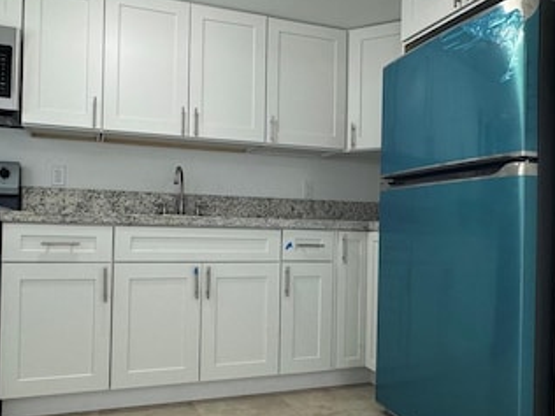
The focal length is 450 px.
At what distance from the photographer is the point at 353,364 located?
248 centimetres

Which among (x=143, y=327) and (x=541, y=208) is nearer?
(x=541, y=208)

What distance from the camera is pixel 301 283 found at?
2375 millimetres

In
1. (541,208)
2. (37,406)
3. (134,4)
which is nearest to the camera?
(541,208)

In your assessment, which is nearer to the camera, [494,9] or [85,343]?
[494,9]

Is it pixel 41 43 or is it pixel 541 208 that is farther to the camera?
pixel 41 43

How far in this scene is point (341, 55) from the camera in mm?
2842

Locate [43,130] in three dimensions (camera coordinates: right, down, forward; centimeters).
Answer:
(-127, -41, 231)

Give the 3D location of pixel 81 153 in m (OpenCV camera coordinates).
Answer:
(-1.15, -0.31, 2.51)

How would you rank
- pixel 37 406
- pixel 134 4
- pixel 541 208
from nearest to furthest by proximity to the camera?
pixel 541 208
pixel 37 406
pixel 134 4

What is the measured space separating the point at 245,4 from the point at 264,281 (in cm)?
152

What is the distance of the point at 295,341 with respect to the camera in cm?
235

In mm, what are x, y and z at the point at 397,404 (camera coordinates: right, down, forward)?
(512, 866, 1984)

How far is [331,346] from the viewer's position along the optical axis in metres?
2.43

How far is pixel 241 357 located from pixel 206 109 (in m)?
1.34

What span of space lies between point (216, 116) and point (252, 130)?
0.22m

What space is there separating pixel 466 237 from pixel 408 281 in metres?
0.37

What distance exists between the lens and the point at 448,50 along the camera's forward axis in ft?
5.85

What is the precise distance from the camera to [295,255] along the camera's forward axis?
7.75 ft

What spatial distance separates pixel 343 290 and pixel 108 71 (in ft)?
5.59

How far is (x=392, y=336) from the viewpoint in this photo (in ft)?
6.70

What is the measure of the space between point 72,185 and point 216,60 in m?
1.08

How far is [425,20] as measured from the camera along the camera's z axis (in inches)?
86.4
